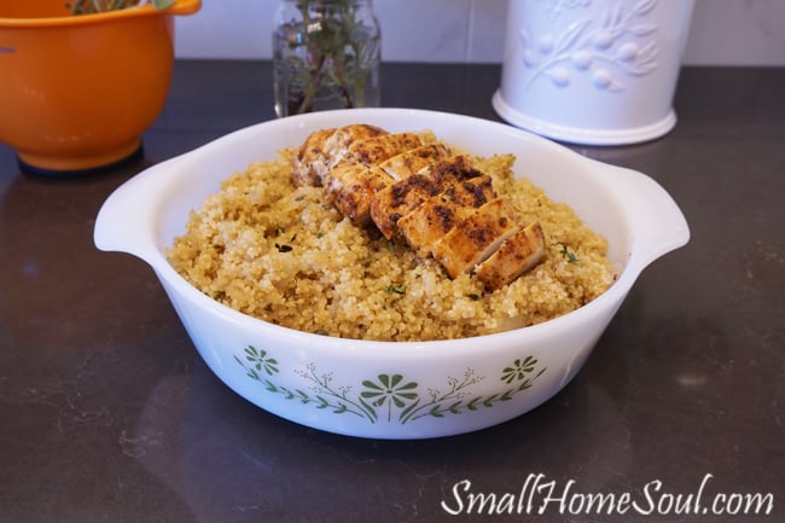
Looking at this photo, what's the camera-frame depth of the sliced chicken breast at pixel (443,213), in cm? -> 49.7 cm
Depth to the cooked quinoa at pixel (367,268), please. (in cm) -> 50.9 cm
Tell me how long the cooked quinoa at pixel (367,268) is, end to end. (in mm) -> 209 mm
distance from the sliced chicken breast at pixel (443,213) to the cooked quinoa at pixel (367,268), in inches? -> 1.8 in
